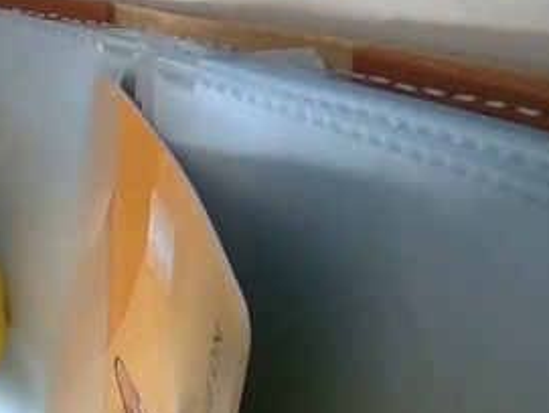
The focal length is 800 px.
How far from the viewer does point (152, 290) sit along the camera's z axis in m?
0.098

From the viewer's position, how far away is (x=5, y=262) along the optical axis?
0.135 metres

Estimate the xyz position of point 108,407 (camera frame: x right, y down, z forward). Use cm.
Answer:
(-2.4, 2.9, 11.5)

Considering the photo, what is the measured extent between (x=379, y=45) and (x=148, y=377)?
0.051 metres

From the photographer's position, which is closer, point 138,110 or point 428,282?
point 428,282

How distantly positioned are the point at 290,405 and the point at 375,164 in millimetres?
31

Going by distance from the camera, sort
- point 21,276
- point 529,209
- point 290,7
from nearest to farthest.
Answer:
point 529,209
point 290,7
point 21,276

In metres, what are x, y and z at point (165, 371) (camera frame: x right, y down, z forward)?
(-0.013, 0.020, 0.096)

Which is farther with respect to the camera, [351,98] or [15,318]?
[15,318]

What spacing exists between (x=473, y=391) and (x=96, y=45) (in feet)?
0.214

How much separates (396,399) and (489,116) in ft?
0.095

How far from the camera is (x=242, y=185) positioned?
8.9cm

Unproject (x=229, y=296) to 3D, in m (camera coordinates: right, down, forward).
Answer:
(-0.005, 0.009, 0.079)

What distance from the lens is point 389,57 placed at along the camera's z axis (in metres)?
0.077

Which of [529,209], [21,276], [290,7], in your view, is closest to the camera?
[529,209]

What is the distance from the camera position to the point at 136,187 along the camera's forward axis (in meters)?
0.100

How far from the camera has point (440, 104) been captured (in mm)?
74

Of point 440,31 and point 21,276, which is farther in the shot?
point 21,276

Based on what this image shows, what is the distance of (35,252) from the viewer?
0.127 m

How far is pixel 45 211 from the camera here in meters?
0.122

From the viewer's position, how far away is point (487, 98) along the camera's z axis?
0.070 metres
